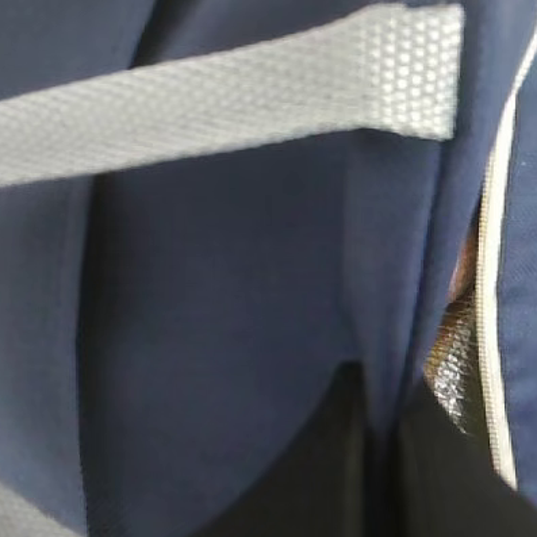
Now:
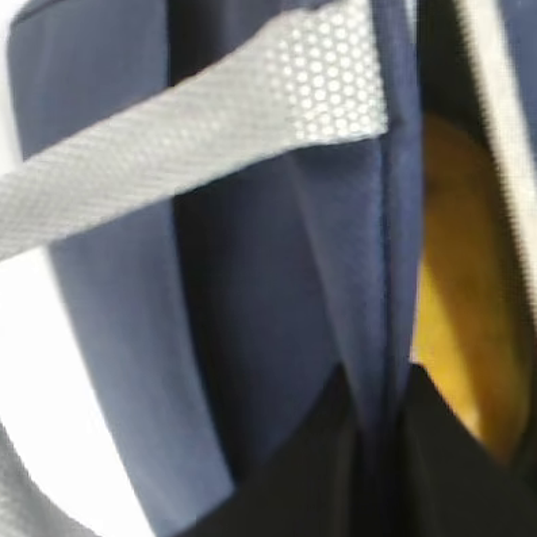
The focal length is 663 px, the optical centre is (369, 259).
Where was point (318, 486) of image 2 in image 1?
on the gripper
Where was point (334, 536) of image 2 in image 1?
on the gripper
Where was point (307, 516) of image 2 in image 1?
on the gripper
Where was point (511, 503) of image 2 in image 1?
on the gripper
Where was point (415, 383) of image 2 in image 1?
on the gripper
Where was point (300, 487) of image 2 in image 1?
on the gripper
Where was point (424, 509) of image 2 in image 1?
on the gripper
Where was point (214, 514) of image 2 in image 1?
on the gripper
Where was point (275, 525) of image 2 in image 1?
on the gripper
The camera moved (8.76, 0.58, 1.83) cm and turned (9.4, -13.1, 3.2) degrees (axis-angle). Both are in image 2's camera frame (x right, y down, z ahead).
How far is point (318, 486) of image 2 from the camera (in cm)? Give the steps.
In image 1: it moves with the camera, so can't triangulate
Depth ≈ 7.7 cm
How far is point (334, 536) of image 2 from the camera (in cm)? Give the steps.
In image 1: it moves with the camera, so can't triangulate
Depth ≈ 6.4 cm
